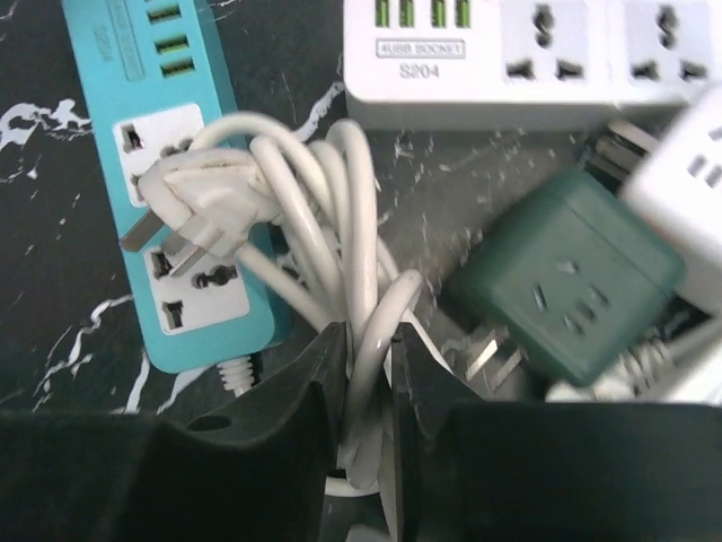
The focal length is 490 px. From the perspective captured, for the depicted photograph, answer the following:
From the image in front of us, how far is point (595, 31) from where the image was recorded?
18.5 cm

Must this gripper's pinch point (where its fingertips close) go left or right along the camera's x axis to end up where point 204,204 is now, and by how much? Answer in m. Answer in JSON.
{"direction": "left", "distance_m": 0.047}

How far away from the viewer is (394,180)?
21.5cm

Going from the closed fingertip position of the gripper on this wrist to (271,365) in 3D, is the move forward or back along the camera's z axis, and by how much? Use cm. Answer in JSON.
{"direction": "forward", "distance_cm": 6.3}

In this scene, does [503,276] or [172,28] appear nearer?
[503,276]

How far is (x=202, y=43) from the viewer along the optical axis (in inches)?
7.48

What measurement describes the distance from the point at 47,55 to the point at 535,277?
0.228m

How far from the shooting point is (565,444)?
0.102 feet

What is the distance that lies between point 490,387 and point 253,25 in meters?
0.191

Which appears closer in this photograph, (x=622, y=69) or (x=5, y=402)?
(x=622, y=69)

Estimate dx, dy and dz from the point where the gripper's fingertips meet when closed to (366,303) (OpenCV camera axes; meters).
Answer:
(0.000, -0.010, -0.009)

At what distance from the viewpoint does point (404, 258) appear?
21.3cm

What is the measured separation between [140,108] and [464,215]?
0.445ft

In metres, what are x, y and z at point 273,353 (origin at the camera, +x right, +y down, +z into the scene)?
(-0.037, 0.036, 0.212)

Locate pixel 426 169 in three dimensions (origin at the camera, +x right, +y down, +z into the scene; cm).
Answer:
(2.9, -4.4, 21.5)

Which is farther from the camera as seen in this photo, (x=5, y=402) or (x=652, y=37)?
(x=5, y=402)

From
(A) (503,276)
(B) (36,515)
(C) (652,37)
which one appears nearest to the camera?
(B) (36,515)

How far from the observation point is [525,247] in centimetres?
15.7

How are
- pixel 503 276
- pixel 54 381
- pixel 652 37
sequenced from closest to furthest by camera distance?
pixel 503 276, pixel 652 37, pixel 54 381

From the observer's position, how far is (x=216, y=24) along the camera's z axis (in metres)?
0.221

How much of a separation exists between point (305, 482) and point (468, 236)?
15.7cm

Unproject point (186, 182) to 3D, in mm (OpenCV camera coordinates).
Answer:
(-49, -25, 143)

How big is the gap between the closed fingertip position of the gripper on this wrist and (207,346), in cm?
6.9

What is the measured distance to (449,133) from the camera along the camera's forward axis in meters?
0.216

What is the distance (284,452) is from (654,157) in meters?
0.159

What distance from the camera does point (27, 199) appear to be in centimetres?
22.1

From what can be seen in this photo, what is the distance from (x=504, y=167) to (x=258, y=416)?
17.2 cm
